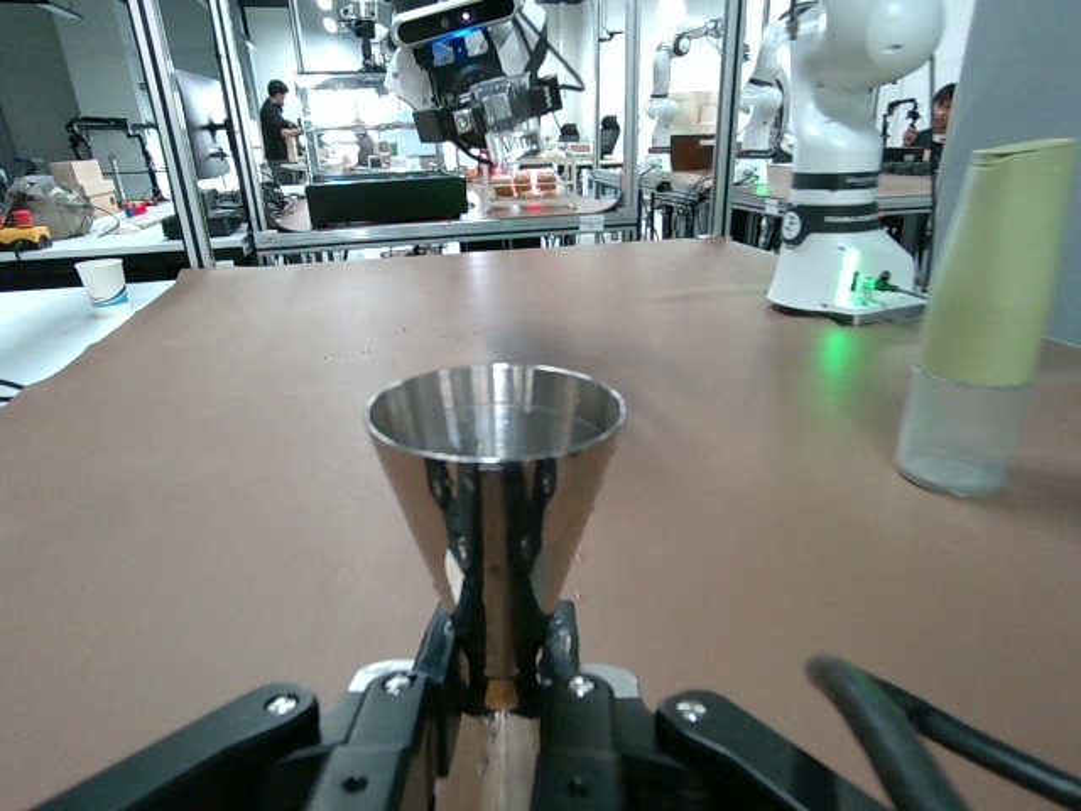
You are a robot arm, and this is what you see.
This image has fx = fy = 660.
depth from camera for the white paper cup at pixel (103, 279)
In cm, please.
approx. 106.2 centimetres
